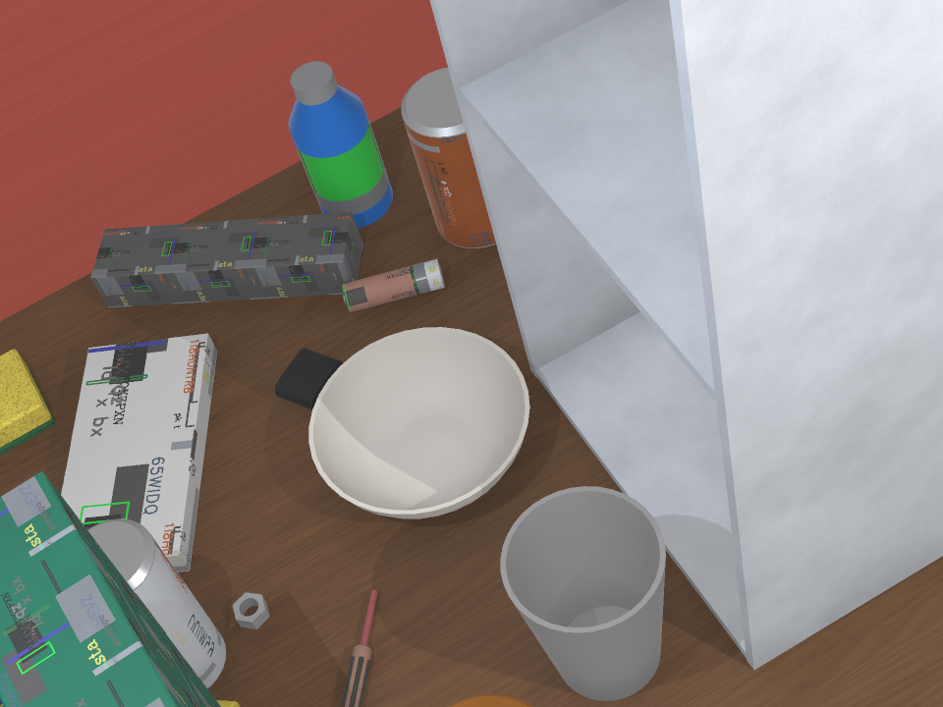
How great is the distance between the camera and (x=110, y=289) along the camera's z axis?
44.73 inches

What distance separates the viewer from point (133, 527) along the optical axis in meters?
0.865

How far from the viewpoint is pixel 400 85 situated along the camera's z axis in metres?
1.485

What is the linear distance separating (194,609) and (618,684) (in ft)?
0.818

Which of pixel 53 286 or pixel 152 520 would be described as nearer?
pixel 152 520

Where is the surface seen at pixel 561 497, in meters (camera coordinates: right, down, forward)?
(0.049, 0.079, 0.851)

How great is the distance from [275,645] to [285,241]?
0.992 feet

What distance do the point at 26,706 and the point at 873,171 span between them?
39.2 centimetres

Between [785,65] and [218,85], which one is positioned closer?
[785,65]

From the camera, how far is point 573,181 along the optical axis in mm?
778

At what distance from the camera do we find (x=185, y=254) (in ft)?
3.682

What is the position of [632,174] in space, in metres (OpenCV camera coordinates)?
(0.080, -0.089, 0.773)

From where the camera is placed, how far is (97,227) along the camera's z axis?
4.651ft

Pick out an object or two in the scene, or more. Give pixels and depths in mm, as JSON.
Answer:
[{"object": "bottle", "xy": [338, 146], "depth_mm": 1090}, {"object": "battery", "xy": [393, 286], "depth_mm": 1090}]

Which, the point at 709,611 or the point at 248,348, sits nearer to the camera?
the point at 709,611

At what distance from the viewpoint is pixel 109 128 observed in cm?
135.2

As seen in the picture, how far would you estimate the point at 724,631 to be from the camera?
2.971 feet

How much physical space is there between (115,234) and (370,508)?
0.337 metres
